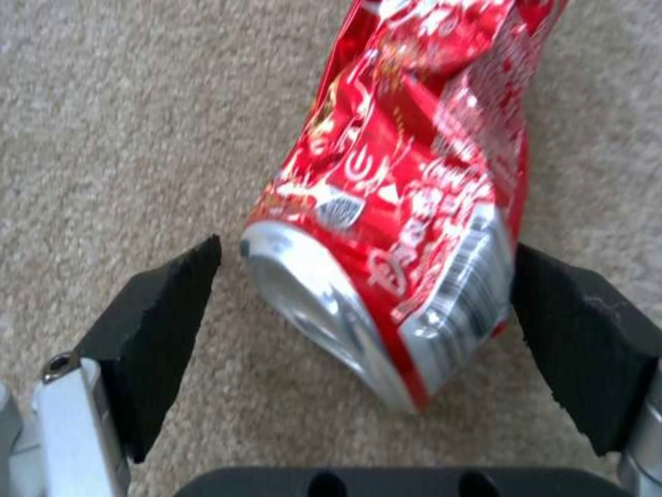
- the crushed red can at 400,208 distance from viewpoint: 87 millimetres
